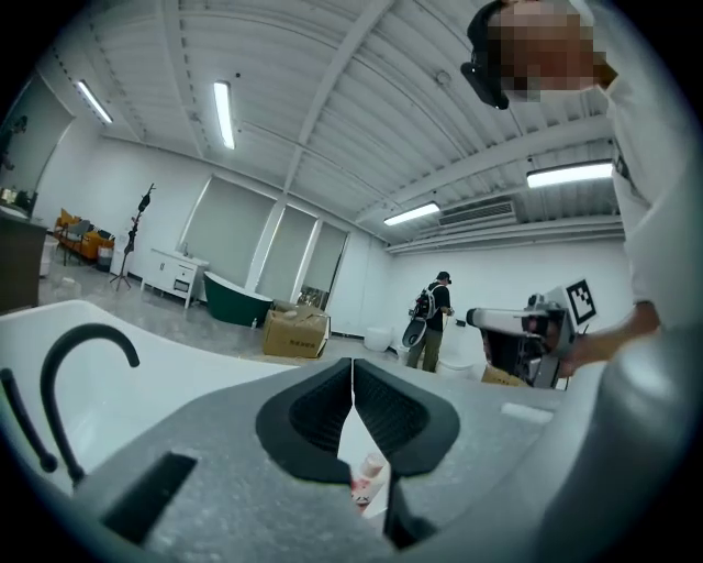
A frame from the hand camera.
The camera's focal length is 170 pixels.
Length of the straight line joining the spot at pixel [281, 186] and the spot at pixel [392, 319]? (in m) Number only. 3.99
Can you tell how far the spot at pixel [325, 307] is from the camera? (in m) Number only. 3.98
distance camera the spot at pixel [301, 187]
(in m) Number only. 3.24
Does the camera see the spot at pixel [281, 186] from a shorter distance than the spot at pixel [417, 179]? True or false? False
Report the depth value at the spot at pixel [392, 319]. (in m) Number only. 4.03
